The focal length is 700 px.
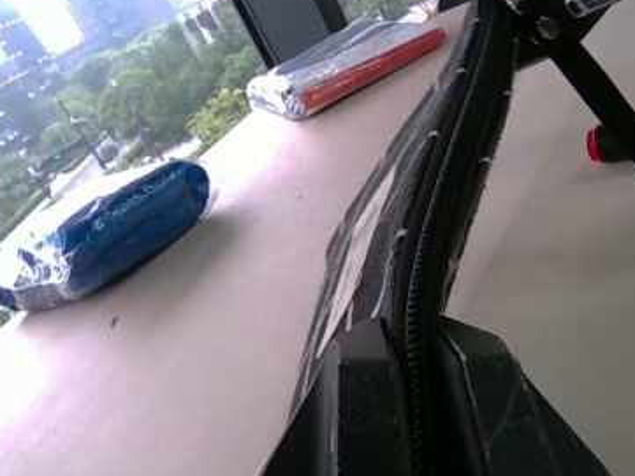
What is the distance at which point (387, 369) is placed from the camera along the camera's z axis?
0.07 m

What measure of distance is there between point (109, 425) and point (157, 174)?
24.0 centimetres

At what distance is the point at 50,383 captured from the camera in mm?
416

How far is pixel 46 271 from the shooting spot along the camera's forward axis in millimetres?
491

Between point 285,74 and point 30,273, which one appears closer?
point 30,273

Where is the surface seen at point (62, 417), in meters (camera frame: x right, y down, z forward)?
(-0.136, 0.096, 0.369)

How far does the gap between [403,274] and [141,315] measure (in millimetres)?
365

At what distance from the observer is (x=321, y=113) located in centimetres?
65.6

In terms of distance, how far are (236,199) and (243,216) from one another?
4.8 cm

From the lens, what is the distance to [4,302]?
53.6 centimetres

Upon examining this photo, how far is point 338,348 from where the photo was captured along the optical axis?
81mm

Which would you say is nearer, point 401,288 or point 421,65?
point 401,288

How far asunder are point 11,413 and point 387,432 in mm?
395

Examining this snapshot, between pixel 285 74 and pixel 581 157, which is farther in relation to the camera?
pixel 285 74

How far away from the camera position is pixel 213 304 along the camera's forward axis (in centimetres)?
39.9

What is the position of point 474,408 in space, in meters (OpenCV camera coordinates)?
(0.016, 0.017, 0.068)

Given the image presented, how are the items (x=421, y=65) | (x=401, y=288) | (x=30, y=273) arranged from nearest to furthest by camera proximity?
(x=401, y=288)
(x=30, y=273)
(x=421, y=65)

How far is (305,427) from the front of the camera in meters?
0.07

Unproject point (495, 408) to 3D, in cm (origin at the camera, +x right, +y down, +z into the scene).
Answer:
(1.8, 1.7, 6.8)

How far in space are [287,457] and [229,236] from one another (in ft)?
1.39

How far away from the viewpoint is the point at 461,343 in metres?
0.08

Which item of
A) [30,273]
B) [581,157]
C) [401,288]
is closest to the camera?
[401,288]

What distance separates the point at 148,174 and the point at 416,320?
46.2cm
